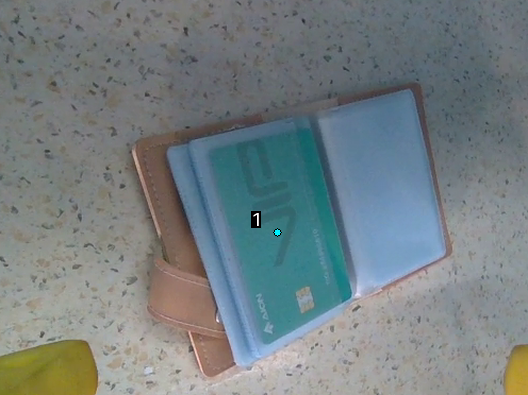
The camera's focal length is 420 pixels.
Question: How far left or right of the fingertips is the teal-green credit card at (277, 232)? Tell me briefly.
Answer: 1.0 cm to the left, roughly.

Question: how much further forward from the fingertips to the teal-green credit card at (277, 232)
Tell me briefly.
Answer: That'd be 9.1 cm.

